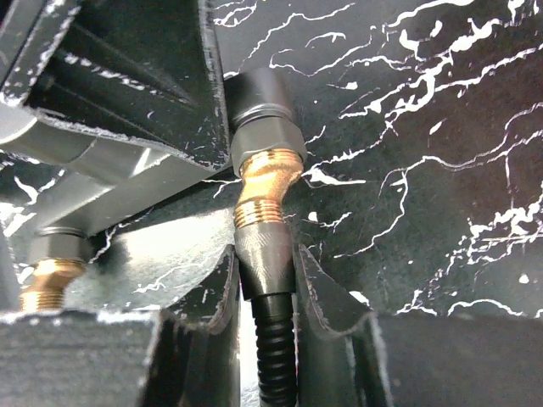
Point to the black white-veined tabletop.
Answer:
[424,128]

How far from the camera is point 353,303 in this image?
3.22 inches

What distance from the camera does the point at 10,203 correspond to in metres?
0.231

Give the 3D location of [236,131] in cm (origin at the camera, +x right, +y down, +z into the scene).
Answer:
(-1.6, -3.1, 13.4)

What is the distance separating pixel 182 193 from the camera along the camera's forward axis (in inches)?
8.60

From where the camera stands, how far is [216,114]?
0.125m

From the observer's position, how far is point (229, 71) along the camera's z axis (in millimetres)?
228

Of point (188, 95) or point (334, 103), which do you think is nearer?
point (188, 95)

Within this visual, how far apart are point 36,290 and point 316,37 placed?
22.9cm

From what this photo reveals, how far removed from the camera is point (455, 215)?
0.198 meters

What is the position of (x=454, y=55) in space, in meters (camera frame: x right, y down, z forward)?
(0.116, -0.098, 0.213)

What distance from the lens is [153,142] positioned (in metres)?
0.125

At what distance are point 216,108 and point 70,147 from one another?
0.060 meters

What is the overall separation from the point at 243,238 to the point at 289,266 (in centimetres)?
1.9

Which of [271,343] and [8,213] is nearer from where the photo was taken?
[271,343]

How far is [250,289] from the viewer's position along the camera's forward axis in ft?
0.304

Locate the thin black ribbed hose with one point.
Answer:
[273, 365]

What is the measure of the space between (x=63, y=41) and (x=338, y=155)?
0.520ft

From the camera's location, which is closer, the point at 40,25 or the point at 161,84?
the point at 40,25
